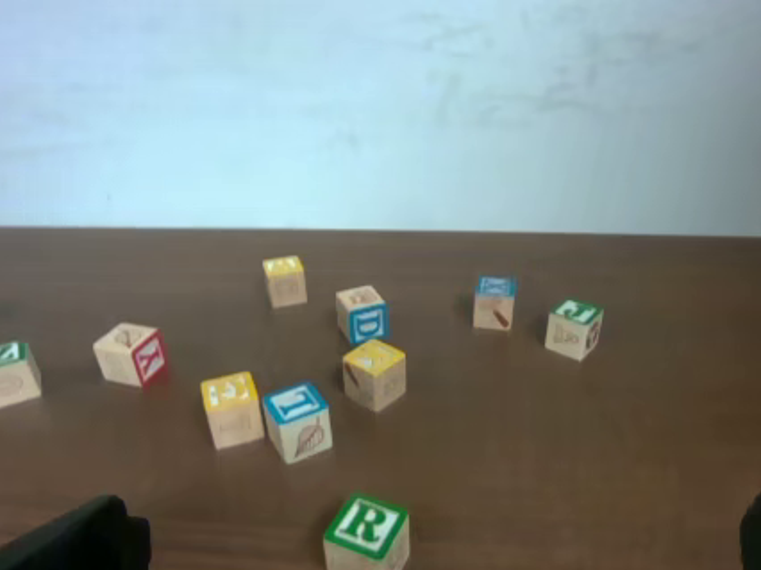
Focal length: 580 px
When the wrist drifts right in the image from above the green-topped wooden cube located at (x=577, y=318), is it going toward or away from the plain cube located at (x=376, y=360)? away from
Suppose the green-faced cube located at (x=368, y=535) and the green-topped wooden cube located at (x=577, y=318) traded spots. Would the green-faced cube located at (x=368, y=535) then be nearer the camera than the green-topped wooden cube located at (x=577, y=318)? no
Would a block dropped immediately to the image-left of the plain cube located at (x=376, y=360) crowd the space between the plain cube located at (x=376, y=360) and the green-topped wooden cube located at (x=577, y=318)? no
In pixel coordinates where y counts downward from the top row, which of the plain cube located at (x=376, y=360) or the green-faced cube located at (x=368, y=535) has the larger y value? the green-faced cube
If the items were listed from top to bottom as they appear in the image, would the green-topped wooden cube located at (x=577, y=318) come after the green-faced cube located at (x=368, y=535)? no
